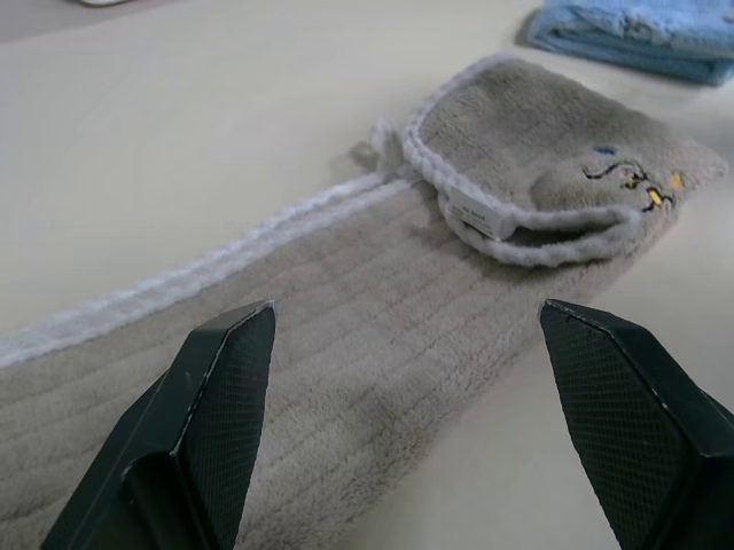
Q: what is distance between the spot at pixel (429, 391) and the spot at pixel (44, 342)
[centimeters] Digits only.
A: 13.1
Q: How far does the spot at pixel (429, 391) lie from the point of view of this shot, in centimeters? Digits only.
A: 14.6
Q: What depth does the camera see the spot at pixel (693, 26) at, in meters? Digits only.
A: 0.325
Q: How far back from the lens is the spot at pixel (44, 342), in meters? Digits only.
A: 0.152
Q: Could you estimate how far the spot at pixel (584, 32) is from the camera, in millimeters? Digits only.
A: 357
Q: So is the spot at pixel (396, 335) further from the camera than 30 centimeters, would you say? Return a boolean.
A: false
